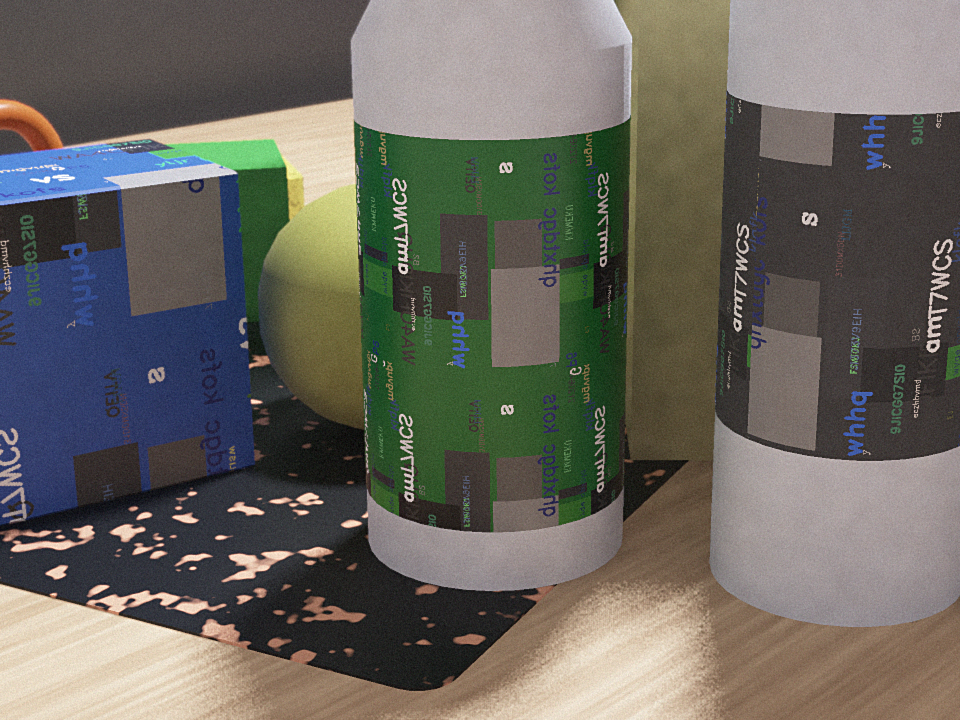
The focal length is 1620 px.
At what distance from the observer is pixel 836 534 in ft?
1.17

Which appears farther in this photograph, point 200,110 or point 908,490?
point 200,110

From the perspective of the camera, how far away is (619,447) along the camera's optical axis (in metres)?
0.39

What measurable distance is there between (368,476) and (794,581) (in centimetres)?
10.5

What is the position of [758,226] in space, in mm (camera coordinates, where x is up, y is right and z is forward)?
(29, 60, 346)

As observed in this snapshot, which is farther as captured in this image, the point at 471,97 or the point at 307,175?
the point at 307,175

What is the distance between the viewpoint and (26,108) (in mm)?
559

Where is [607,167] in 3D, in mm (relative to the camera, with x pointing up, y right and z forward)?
(43, 28, 360)

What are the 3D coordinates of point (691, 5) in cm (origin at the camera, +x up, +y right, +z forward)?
(9.1, 5.4, 41.6)

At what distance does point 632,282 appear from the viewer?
44.8cm

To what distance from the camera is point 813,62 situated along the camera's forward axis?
1.074 feet

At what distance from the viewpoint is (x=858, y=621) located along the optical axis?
36.1cm

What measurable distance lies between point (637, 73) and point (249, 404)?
13.9 centimetres

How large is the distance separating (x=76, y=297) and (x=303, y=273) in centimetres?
6.5

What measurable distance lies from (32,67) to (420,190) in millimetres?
687

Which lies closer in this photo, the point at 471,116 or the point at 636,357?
the point at 471,116

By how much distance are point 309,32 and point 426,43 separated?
2.639ft

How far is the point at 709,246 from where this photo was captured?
436mm

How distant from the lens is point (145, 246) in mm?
419

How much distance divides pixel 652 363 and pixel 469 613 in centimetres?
10.9

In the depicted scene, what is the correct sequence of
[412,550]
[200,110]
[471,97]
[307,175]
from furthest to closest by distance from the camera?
[200,110], [307,175], [412,550], [471,97]

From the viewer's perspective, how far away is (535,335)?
0.36 meters

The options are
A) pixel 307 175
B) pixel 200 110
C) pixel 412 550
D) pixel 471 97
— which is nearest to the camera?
pixel 471 97
